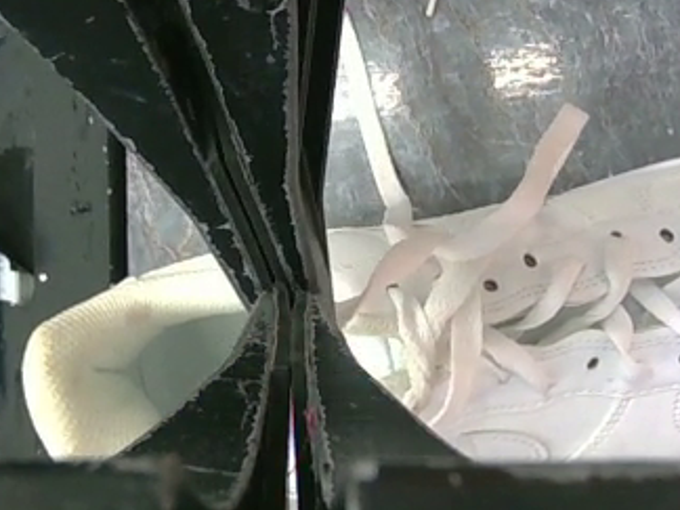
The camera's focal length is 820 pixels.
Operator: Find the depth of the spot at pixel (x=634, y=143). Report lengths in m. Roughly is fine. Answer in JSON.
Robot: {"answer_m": 0.30}
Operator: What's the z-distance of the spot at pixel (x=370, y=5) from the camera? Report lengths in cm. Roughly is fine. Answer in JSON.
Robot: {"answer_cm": 33}
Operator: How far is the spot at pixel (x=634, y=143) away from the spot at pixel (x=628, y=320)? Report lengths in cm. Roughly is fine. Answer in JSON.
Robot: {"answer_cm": 10}
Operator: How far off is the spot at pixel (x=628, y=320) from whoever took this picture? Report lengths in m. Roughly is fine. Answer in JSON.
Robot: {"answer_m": 0.22}
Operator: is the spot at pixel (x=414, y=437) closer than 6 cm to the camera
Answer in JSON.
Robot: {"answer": false}
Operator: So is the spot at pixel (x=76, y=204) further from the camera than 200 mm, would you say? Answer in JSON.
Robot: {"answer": true}
